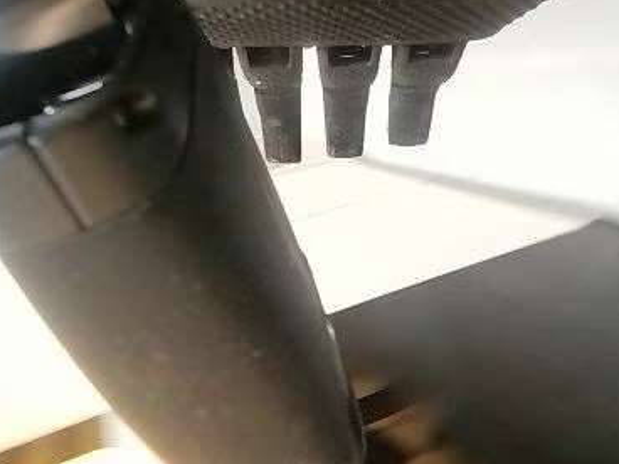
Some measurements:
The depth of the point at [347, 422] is 10.3 centimetres.
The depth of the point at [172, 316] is 7.3 centimetres.
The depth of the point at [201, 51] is 6.5 centimetres.
